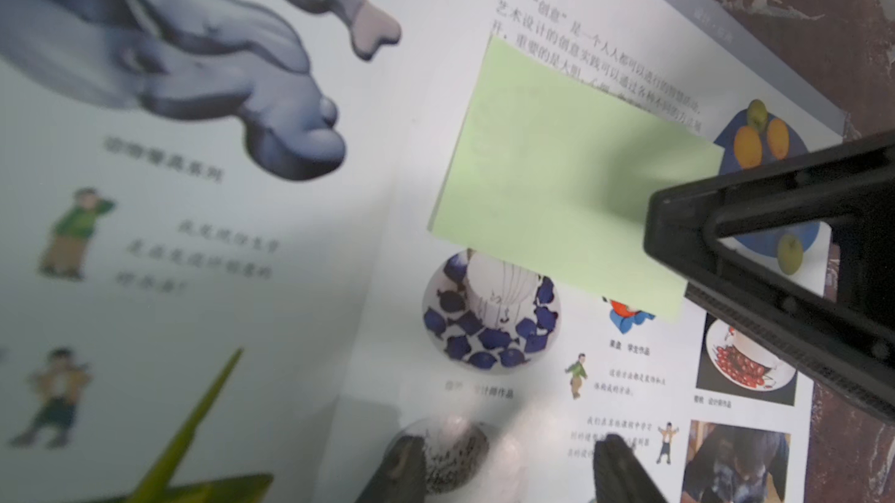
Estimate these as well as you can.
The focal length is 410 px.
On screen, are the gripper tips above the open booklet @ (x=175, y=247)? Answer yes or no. no
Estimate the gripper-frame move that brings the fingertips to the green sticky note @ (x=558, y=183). right by 1.4 cm, then up by 4.3 cm, then forward by 4.7 cm
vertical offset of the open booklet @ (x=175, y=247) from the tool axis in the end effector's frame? up by 4.7 cm
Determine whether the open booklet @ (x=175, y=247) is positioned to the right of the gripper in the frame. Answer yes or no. no
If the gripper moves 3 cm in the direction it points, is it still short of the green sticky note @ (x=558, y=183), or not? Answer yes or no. yes
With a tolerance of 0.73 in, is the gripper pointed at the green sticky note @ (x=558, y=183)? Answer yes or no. no
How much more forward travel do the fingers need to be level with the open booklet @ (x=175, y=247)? around 0.6 cm
